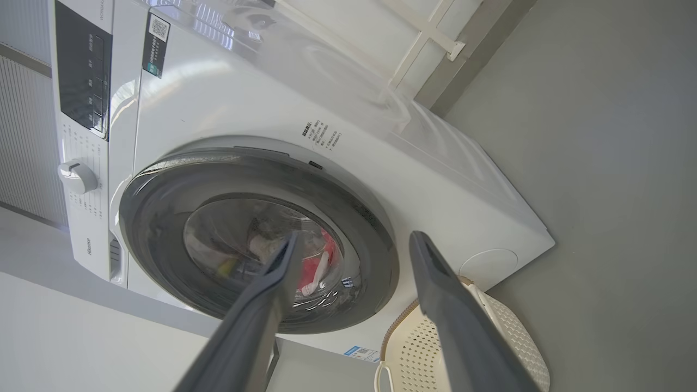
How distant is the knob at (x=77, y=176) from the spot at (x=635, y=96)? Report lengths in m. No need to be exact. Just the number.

0.93

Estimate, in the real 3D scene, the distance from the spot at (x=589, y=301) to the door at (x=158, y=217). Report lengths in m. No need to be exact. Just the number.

0.66

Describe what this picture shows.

A gripper's two dark fingers reach toward a white front-loading washing machine with items inside, next to a cream basket with holes on a grey floor.

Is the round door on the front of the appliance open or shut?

The round door is shut.

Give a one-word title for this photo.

Laundry

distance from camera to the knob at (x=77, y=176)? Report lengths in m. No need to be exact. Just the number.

0.38

